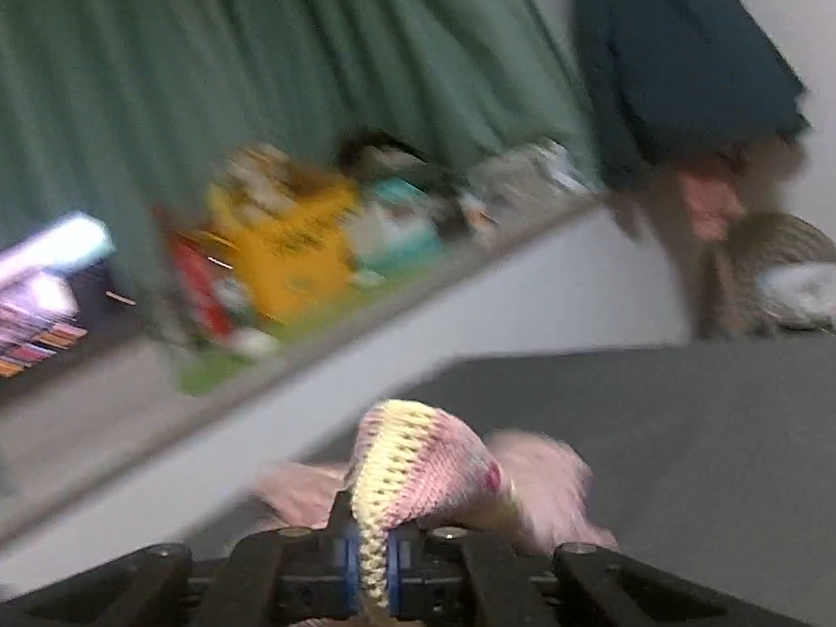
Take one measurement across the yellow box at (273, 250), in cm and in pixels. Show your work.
Real size ≈ 26.9 cm
Edges: (234, 261), (344, 233)
Size in pixels = √((344 - 234)² + (261 - 233)²) = 114 px
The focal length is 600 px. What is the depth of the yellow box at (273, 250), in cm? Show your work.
Distance = focal length · real size / size in pixels = 600 · 26.9 / 114 = 141.6 cm
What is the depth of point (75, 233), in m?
0.950
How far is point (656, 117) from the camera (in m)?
1.216
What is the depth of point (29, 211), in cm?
124.4
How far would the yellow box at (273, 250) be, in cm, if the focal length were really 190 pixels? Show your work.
Distance = focal length · real size / size in pixels = 190 · 26.9 / 114 = 44.8 cm
